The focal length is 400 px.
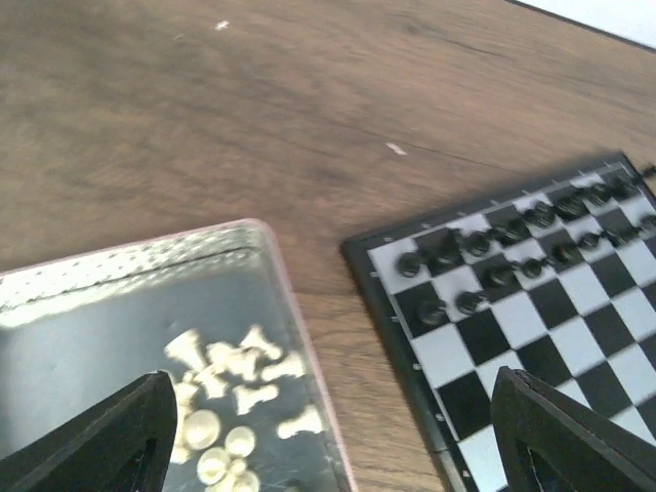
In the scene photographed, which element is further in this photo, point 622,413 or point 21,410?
point 622,413

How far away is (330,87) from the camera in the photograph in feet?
1.11

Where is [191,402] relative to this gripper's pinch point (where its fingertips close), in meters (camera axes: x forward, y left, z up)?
(0.129, 0.080, -0.051)

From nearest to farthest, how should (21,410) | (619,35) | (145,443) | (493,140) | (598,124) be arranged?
(145,443) < (21,410) < (493,140) < (598,124) < (619,35)

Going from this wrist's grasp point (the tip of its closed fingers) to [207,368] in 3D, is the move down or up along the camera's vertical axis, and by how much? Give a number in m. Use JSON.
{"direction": "down", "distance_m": 0.033}

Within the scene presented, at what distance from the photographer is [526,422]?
0.252ft

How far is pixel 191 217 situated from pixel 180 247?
46 mm

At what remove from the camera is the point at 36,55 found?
0.974 feet

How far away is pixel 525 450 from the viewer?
3.17 inches

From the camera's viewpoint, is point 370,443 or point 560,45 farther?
point 560,45

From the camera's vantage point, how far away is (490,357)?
0.26m

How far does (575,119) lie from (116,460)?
1.465ft

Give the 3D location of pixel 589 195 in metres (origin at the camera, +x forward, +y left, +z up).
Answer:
(0.325, -0.210, 0.044)

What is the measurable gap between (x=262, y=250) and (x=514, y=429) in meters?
0.20

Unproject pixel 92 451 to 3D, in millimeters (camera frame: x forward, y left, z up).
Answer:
(63, 38, -32)

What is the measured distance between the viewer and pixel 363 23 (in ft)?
1.24

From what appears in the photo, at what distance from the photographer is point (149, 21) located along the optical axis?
32.9 cm

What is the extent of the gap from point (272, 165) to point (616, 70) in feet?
1.29

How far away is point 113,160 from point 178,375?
15.6 cm

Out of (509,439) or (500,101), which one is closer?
(509,439)

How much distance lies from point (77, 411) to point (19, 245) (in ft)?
0.36

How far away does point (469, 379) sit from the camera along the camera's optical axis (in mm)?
251

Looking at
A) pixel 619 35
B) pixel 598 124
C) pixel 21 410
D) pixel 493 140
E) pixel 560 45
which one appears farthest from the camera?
pixel 619 35

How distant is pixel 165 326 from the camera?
24.1 centimetres

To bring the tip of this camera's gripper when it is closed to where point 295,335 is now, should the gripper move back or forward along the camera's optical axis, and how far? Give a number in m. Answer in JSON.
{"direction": "forward", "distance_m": 0.136}

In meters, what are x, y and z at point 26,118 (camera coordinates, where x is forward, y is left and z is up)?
(0.277, 0.213, 0.091)

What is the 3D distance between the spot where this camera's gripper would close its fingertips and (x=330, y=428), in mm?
124
